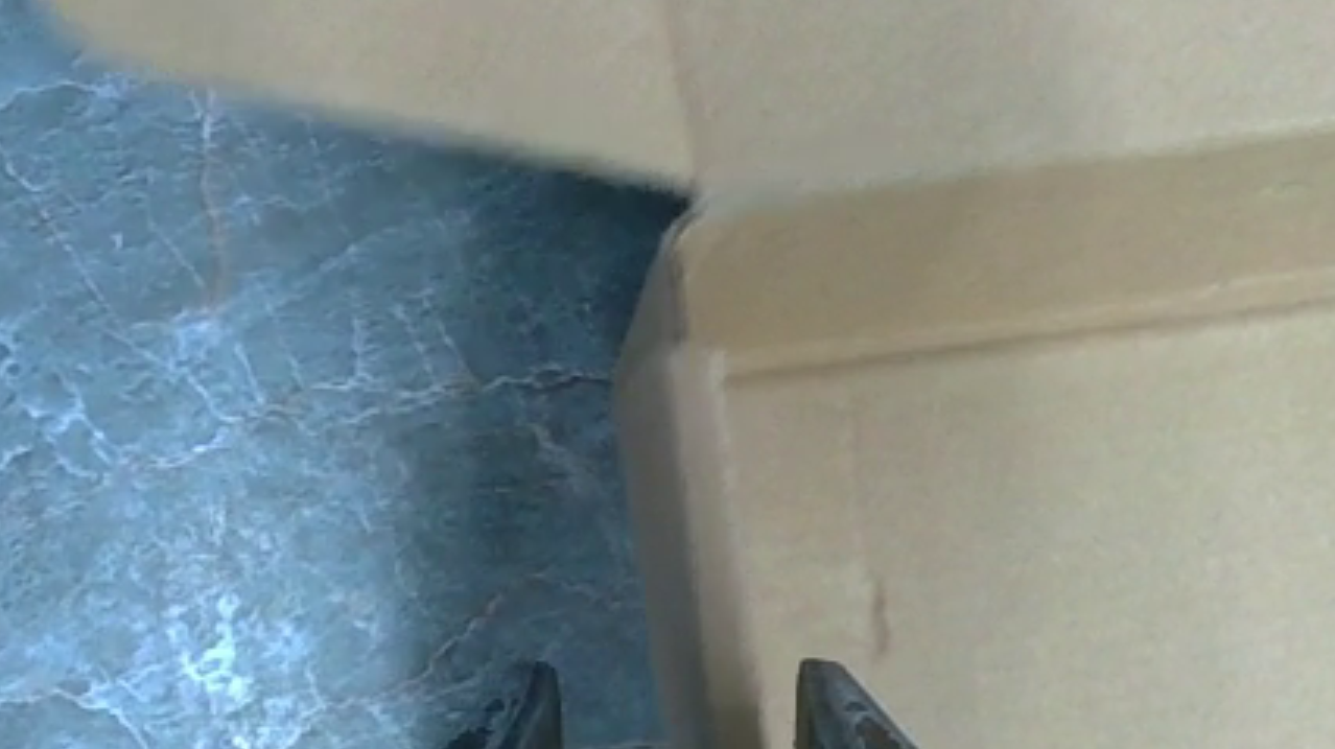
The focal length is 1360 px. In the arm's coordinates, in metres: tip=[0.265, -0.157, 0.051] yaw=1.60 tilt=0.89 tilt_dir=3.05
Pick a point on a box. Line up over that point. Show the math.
Box: at (1311, 365)
Going straight down, the gripper lands at: (634, 661)
Error right in the image ≈ 0.104 m
Error up in the image ≈ 0.043 m
Image right, in the arm's axes = (cos(yaw), sin(yaw)) = (cos(1.60), sin(1.60)) = (-0.029, 1.000)
Image up, in the arm's axes = (-sin(yaw), cos(yaw)) = (-1.000, -0.029)
Move = error right × image right + error up × image up = 0.104 × (-0.029, 1.000) + 0.043 × (-1.000, -0.029) = (-0.046, 0.103) m
New position = tip + move = (0.265, -0.157) + (-0.046, 0.103) = (0.219, -0.054) m
Distance to move = √((-0.046)² + 0.103²) = 0.113 m
Lined up to begin with (within 0.02 m)? 0.113 ≥ 0.02, so no
